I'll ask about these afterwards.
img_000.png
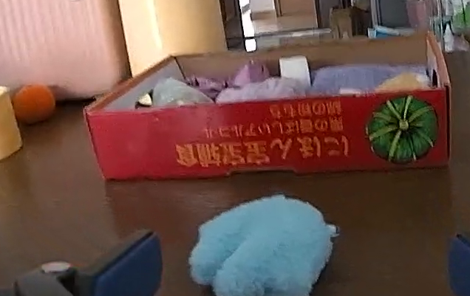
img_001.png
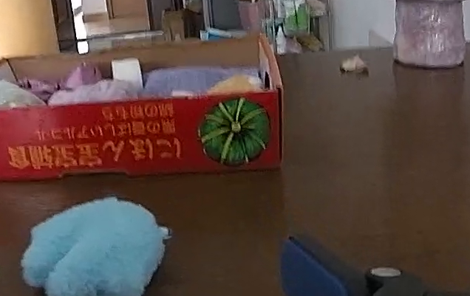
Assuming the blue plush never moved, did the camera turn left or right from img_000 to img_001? Right
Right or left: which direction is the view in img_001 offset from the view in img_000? Right
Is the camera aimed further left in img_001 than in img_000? No
